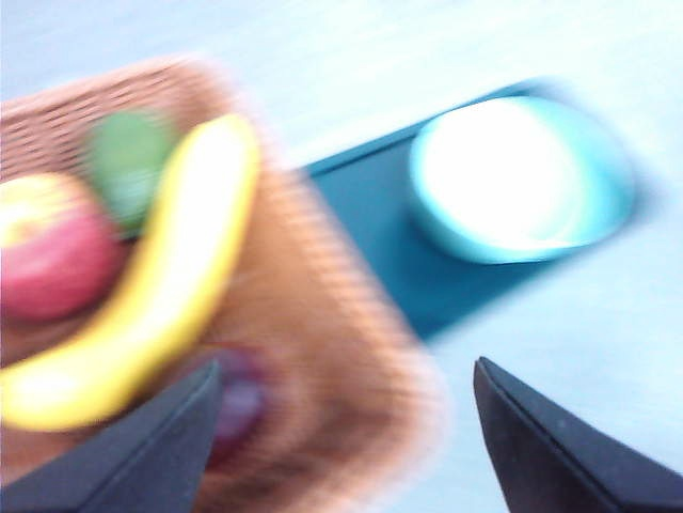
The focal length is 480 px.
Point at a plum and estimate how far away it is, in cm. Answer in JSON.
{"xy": [240, 401], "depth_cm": 21.8}
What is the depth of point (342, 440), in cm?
25.6
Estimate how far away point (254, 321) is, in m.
0.298
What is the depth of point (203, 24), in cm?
43.0
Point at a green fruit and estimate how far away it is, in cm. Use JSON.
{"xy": [128, 160], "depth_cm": 27.5}
